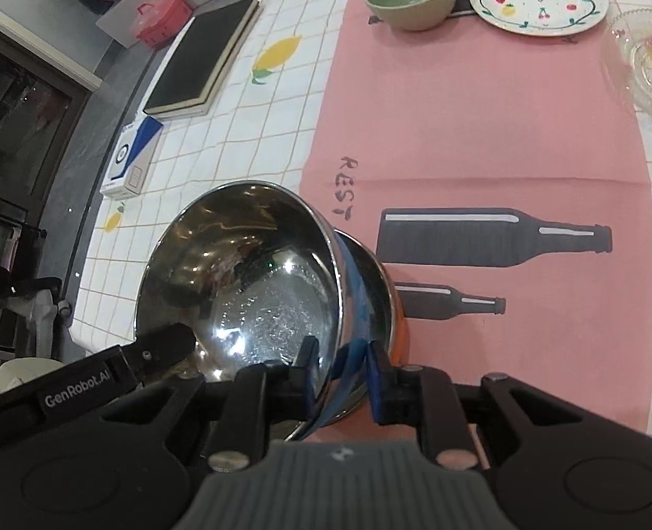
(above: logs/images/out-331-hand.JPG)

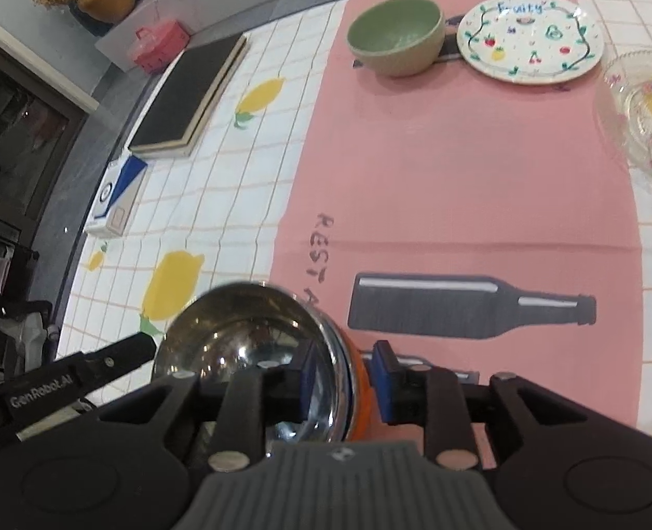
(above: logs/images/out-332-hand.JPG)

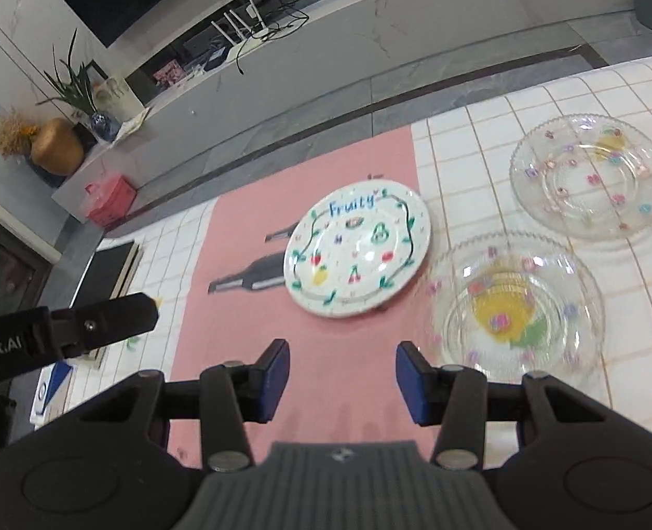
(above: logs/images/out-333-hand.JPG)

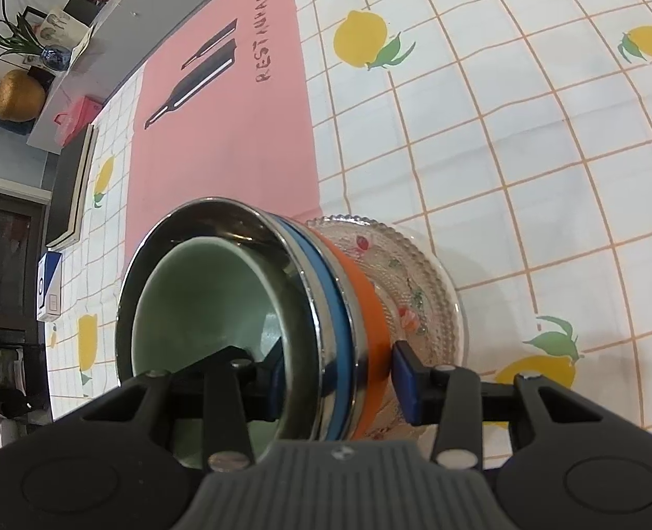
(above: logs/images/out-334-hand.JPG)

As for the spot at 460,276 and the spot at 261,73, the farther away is the spot at 261,73.
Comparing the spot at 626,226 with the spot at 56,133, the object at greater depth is the spot at 56,133.
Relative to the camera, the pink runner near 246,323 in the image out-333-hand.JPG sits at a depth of 383 millimetres.
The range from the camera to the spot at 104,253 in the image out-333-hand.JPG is 615 millimetres.
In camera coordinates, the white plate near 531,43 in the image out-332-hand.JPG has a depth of 282 millimetres.
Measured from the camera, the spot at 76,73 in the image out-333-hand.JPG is 1509 millimetres away.
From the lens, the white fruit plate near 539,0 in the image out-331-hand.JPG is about 272 millimetres away.
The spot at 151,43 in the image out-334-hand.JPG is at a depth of 1440 millimetres.
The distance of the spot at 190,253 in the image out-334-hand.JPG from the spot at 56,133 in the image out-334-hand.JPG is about 2267 millimetres.
